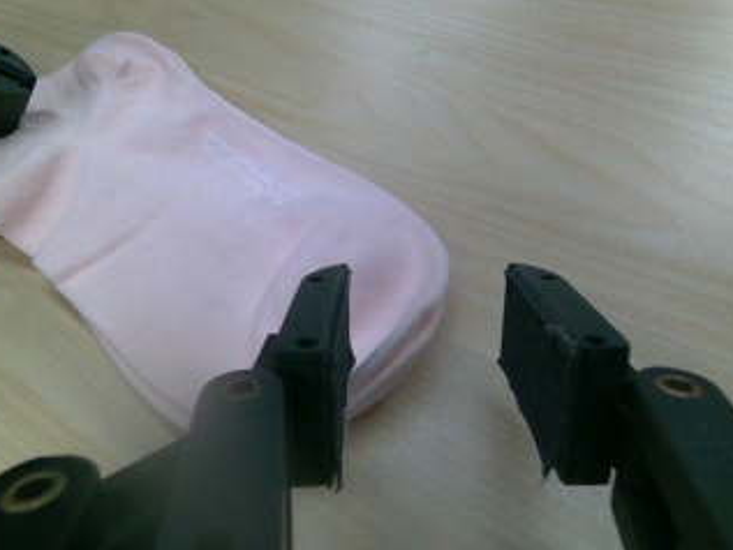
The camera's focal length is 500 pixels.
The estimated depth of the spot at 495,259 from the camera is 0.14 m.
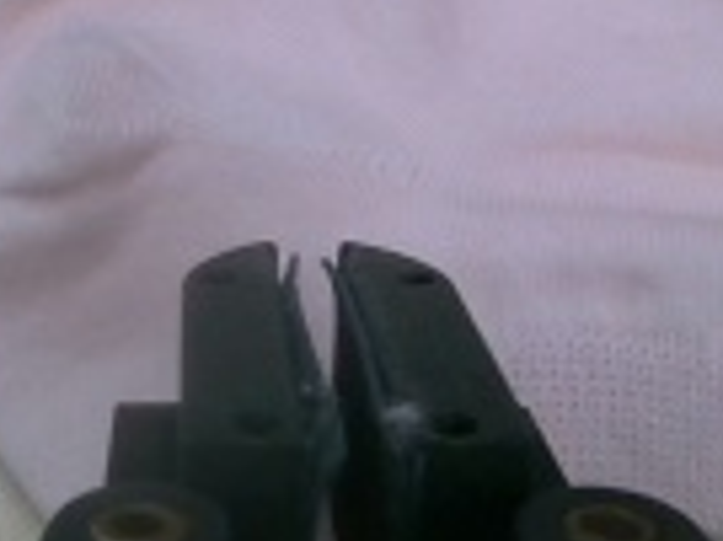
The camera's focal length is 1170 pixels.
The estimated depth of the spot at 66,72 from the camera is 0.11 m.
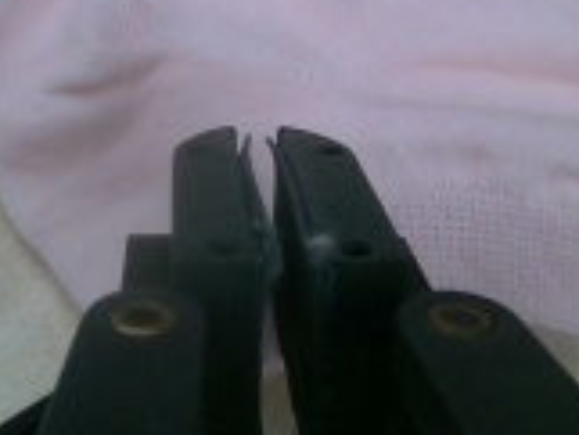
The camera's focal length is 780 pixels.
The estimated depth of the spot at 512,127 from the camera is 0.11 m.
